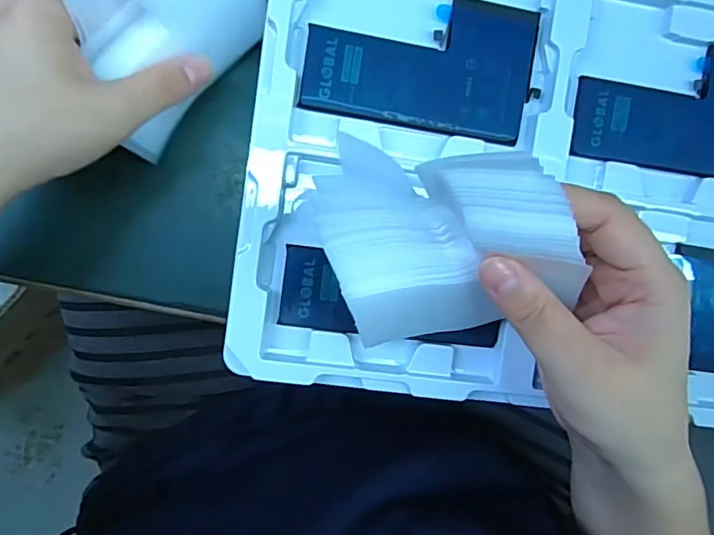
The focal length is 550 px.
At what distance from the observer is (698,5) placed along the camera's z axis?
270 mm

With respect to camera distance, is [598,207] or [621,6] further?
[621,6]

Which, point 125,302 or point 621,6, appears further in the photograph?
point 125,302

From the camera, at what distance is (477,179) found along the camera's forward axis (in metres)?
0.185

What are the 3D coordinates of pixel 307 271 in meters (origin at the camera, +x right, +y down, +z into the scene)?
(-0.024, 0.002, 0.265)

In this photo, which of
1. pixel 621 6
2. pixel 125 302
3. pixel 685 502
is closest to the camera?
pixel 685 502

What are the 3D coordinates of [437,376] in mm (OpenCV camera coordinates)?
(40, 54, 271)

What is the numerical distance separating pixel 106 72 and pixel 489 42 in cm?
18.2

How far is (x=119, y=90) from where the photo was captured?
240mm

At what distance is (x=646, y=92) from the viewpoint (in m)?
0.274

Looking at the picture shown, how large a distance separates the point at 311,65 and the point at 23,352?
0.743m

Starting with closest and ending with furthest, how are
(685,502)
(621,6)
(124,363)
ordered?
(685,502)
(621,6)
(124,363)

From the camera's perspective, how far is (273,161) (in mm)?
254

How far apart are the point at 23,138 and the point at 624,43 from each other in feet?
0.906

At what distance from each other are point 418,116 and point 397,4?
5.4 centimetres

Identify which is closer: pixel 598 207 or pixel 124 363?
pixel 598 207

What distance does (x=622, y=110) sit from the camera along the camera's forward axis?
0.891ft

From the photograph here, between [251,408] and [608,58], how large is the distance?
31.8cm

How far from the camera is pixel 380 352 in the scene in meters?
0.277

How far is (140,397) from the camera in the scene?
41.0 cm

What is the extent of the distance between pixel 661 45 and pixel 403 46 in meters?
0.133

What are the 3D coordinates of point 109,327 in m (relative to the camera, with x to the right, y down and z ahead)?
(-0.186, 0.045, 0.419)

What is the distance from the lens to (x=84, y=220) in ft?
0.996
